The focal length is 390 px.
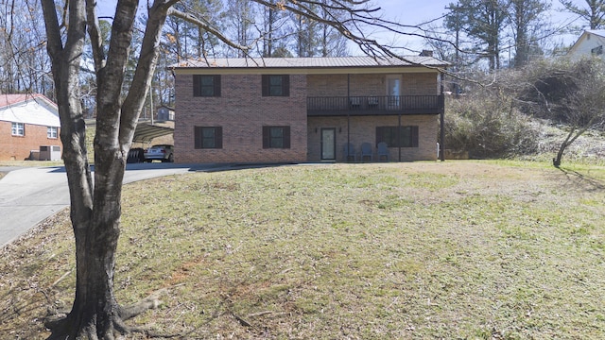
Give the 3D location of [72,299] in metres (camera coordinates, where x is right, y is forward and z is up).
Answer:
(-3.13, 5.32, -1.77)

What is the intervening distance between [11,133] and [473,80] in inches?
1282

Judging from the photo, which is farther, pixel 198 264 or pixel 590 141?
pixel 590 141

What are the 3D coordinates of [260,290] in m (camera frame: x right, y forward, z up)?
(-0.54, 5.06, -1.56)

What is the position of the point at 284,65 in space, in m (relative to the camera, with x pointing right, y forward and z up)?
(-0.94, 19.86, 5.30)

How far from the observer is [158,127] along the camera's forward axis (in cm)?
2227

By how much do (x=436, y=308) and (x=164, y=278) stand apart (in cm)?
370

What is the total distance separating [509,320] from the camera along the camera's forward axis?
4160mm

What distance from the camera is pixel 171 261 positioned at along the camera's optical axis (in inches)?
241

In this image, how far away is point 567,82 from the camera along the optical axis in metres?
22.1

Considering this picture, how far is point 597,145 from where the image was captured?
19.5 metres

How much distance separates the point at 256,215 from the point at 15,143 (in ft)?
92.1

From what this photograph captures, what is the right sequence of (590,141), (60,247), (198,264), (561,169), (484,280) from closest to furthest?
(484,280) → (198,264) → (60,247) → (561,169) → (590,141)

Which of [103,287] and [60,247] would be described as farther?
[60,247]

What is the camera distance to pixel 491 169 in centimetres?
1334

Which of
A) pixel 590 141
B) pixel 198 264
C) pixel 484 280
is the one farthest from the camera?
pixel 590 141

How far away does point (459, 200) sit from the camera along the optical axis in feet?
28.7

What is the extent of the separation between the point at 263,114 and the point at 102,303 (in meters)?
16.5

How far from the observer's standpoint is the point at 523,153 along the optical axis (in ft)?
72.2

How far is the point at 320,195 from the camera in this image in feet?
31.6

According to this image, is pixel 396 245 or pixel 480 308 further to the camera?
pixel 396 245

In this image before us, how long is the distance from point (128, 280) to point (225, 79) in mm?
15765

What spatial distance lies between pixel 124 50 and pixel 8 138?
30181 mm
